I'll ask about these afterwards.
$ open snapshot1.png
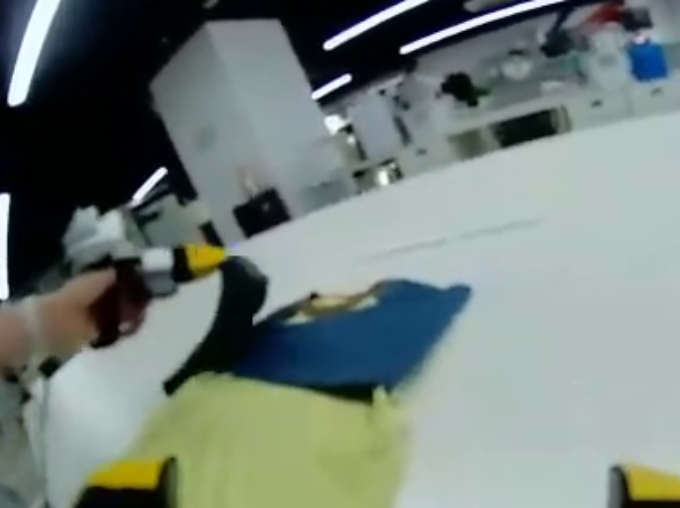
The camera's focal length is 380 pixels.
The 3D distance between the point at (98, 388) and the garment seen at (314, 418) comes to 0.69 metres.
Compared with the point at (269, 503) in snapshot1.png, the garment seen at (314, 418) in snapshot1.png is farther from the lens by 0.07 metres.
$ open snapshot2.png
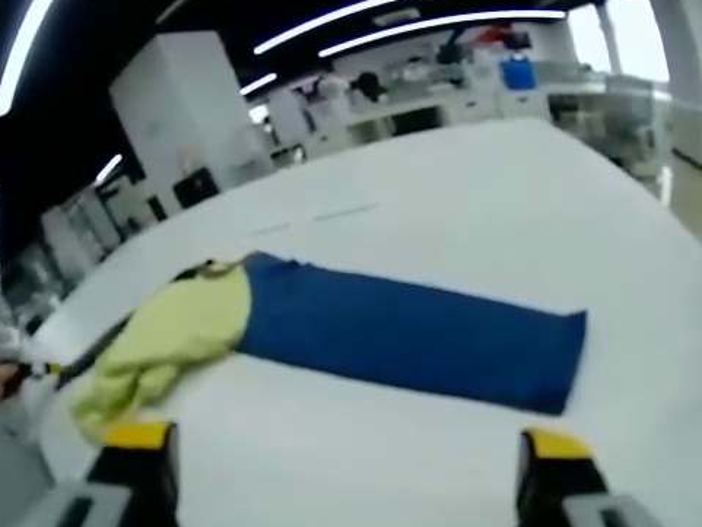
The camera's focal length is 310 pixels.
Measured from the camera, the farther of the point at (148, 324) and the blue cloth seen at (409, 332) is the point at (148, 324).
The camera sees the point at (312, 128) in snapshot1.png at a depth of 3.34 metres.
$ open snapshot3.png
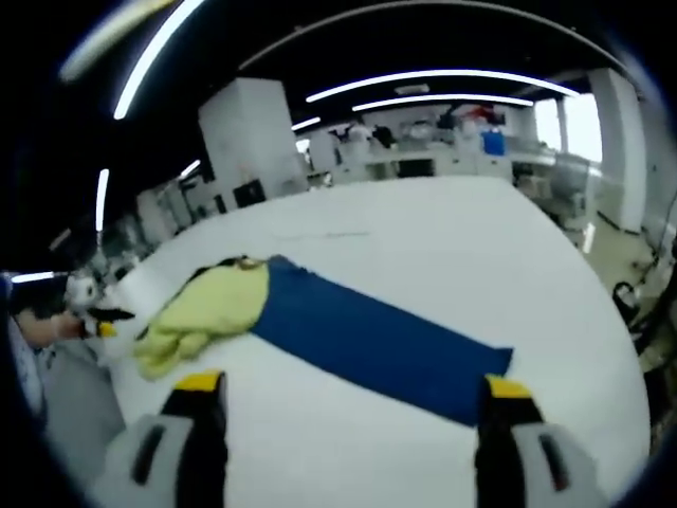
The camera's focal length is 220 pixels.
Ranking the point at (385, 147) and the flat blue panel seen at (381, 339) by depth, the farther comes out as the point at (385, 147).
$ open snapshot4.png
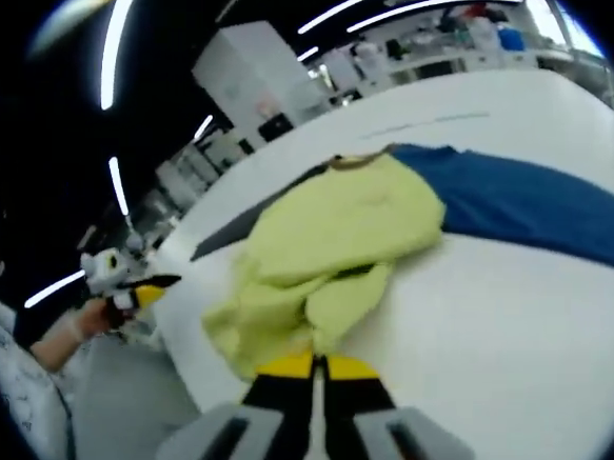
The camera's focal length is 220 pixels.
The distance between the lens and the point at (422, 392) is 0.09 metres.
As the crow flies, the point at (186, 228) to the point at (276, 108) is 2.06 metres.
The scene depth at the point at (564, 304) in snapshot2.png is 0.20 metres.
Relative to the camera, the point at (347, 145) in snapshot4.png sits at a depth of 0.49 metres.
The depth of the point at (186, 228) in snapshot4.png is 1.01 metres.
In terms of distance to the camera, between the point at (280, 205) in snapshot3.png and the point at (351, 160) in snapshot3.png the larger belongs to the point at (351, 160) in snapshot3.png.
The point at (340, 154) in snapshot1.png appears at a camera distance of 2.79 metres.
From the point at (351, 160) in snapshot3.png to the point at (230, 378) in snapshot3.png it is 2.45 metres.
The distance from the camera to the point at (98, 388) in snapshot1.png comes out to 0.69 metres.
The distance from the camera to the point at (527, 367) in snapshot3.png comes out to 0.15 metres.
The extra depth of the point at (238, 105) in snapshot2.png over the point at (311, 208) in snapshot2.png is 2.26 metres.
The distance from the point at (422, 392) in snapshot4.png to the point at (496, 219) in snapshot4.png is 0.15 metres.
